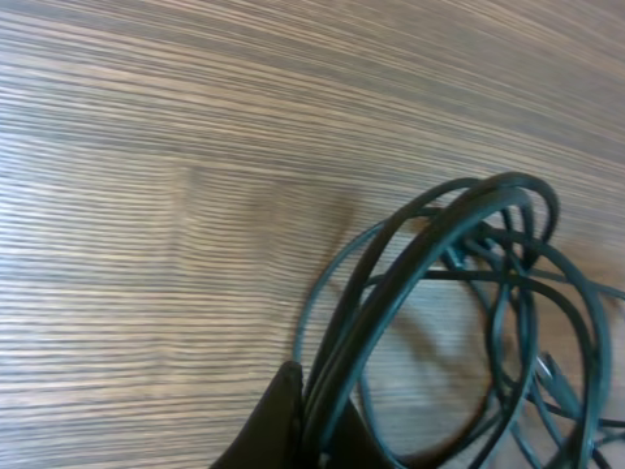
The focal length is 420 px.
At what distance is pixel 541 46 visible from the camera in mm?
243

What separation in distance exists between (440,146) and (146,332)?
16.4 cm

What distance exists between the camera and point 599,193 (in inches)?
10.46

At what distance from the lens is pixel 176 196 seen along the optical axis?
0.168 metres

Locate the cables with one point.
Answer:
(466,214)

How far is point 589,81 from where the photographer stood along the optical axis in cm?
25.9

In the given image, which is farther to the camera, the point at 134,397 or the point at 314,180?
the point at 314,180

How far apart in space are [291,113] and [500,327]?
161 millimetres

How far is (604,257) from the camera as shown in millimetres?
269

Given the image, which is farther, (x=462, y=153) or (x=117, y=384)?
(x=462, y=153)

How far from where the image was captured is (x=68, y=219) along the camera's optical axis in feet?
0.505

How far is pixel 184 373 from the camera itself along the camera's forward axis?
0.560ft

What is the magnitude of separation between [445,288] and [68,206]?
177 mm

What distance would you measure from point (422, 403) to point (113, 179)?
0.180 metres

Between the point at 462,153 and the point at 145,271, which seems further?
the point at 462,153

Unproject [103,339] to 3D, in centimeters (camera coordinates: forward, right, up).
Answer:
(15.9, -7.9, -4.0)

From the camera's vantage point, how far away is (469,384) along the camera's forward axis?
228 millimetres

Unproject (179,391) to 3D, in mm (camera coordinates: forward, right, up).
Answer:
(170, -54, -64)
